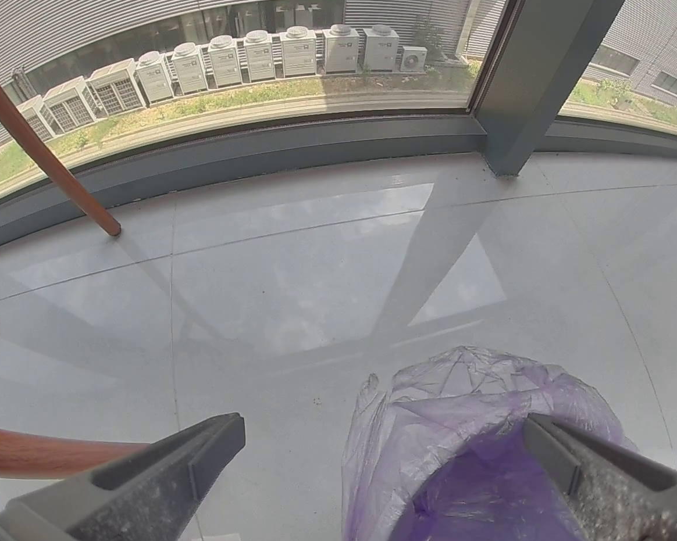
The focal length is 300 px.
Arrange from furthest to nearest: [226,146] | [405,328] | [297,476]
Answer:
[226,146], [405,328], [297,476]

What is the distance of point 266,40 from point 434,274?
0.47 meters

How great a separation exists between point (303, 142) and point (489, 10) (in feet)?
1.38

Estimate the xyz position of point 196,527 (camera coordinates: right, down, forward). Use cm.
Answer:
(-19.4, 33.0, 30.6)

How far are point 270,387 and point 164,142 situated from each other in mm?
487

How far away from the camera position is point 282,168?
549 mm

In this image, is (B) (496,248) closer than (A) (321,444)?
No

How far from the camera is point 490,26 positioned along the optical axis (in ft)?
1.40

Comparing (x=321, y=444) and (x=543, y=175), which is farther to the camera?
(x=543, y=175)

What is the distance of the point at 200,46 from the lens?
396mm

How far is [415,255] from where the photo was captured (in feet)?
1.59

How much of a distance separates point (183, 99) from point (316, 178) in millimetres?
281

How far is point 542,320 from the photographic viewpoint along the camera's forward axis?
17.16 inches

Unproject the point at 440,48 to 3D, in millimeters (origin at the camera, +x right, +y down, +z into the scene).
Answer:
(179, -415, 466)

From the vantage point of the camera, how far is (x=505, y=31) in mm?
415

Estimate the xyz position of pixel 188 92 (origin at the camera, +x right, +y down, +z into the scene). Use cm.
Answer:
(-26.6, -30.6, 45.8)

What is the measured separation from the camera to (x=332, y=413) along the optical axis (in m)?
0.38

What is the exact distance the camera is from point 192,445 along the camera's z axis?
0.241 ft

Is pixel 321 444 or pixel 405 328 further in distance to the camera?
pixel 405 328

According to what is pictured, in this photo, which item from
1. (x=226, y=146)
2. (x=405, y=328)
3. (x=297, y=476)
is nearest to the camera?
(x=297, y=476)

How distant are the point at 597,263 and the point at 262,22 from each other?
753mm

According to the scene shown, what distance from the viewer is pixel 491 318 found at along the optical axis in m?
0.44

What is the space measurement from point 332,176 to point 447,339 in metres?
0.35
